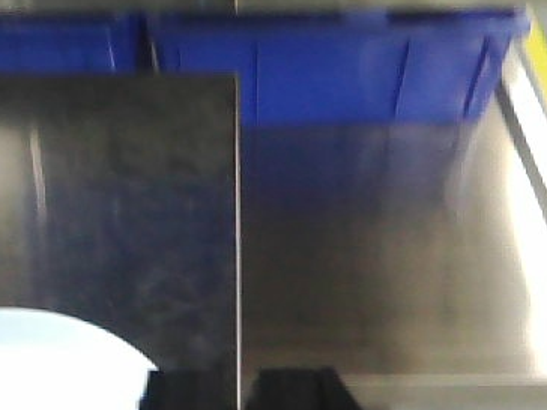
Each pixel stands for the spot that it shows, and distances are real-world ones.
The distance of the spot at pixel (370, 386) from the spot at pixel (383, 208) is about 11.1in.
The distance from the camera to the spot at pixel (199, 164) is 16.7in.
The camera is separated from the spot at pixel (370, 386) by 31.0in.
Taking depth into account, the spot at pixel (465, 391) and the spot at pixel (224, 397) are 29.5in apart.
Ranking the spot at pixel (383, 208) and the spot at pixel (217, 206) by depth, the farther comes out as the spot at pixel (383, 208).
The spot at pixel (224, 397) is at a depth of 4.0in.
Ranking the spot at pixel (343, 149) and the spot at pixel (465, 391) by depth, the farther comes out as the spot at pixel (343, 149).
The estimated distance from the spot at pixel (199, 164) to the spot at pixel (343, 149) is 26.5in.
